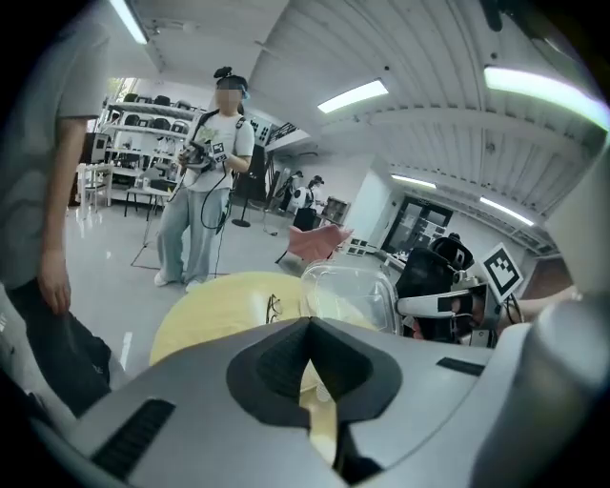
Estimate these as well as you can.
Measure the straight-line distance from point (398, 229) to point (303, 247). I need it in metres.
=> 4.63
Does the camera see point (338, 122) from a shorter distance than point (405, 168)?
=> yep
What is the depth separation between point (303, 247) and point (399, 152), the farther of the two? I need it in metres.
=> 0.87
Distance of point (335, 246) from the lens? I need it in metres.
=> 1.76
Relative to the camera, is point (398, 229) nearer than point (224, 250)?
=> nope
